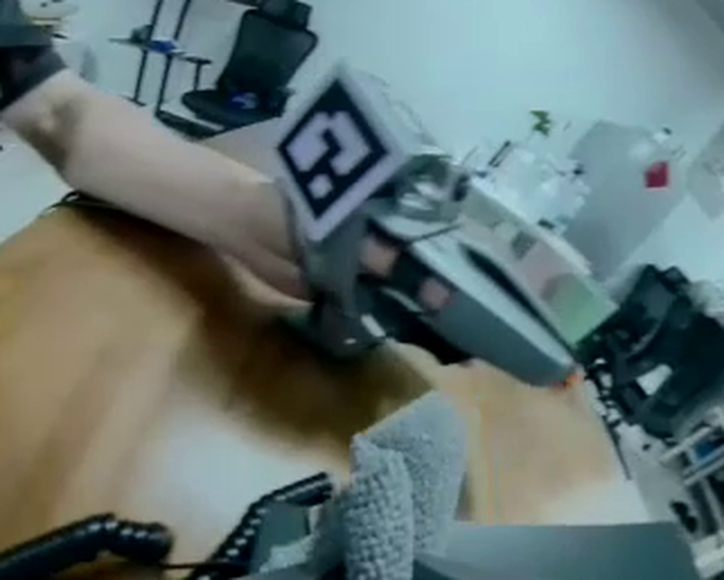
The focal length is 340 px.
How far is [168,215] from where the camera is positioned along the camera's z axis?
0.227 meters

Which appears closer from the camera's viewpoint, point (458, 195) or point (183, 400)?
point (183, 400)

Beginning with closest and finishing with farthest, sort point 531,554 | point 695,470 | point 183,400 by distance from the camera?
point 531,554 < point 183,400 < point 695,470

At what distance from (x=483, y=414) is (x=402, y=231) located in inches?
7.03

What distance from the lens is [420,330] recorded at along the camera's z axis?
22.4 centimetres

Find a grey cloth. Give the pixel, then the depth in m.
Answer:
(391,551), 0.068 m

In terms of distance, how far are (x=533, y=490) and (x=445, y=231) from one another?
20.6 centimetres

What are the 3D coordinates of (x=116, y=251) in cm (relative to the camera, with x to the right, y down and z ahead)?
(-17.3, -3.5, 22.1)

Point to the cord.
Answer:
(59, 560)

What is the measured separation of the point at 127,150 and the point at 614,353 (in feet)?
7.669

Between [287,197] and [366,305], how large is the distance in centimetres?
7.7

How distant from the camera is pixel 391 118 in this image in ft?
0.518

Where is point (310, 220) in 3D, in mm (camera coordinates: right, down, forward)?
(-27, -36, 179)

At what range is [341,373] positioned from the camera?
8.82 inches

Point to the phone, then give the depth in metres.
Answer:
[255, 533], 0.103 metres

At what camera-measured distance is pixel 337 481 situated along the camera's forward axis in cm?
15.7

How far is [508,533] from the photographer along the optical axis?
97mm

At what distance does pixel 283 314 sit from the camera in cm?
24.3

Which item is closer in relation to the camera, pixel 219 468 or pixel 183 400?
pixel 219 468

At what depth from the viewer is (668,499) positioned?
165.9 centimetres
